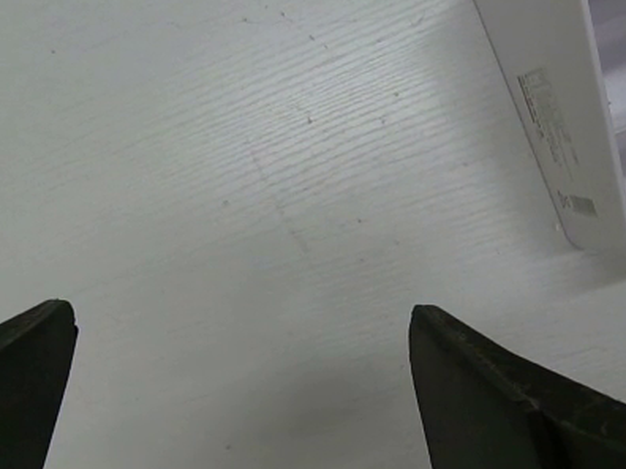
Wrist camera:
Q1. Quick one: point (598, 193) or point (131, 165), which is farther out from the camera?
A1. point (131, 165)

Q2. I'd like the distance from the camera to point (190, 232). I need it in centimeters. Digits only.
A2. 31.4

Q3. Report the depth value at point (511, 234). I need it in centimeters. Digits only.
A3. 30.2

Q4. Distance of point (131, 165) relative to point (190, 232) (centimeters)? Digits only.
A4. 4.7

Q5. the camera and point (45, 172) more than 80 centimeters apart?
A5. no

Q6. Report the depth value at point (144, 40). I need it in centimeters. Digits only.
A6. 31.4

